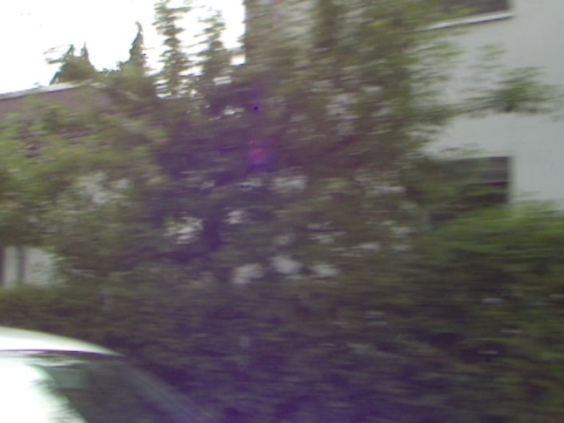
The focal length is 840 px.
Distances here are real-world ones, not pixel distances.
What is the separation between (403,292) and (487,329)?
517mm

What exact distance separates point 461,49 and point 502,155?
326cm

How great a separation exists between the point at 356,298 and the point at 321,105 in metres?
1.68

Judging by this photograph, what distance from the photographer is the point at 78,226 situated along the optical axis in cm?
644

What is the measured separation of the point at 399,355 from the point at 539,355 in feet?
2.80

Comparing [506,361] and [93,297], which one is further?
[93,297]

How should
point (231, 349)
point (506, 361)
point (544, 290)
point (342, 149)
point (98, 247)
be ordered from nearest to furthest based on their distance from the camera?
point (544, 290) < point (506, 361) < point (231, 349) < point (342, 149) < point (98, 247)

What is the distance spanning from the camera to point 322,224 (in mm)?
6212

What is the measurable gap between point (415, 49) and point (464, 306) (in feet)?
5.28

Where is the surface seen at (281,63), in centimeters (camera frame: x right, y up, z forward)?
(-1, 85, 512)

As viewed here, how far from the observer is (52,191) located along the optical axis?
21.7 ft

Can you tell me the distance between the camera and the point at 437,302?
15.9ft

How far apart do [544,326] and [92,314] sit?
302cm

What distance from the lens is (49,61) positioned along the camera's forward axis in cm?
610

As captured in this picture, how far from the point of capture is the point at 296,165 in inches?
233

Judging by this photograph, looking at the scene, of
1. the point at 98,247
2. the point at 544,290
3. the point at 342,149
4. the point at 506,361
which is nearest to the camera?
the point at 544,290

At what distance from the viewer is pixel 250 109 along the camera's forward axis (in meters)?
5.29

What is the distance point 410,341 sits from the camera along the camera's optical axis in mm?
5180

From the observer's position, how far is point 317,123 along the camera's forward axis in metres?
6.21

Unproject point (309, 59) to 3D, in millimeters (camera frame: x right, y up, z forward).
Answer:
(175, 970, 5694)

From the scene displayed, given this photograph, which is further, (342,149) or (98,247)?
(98,247)

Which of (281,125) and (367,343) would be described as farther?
(281,125)

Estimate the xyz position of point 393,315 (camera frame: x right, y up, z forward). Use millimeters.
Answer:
(632, -579, 4866)
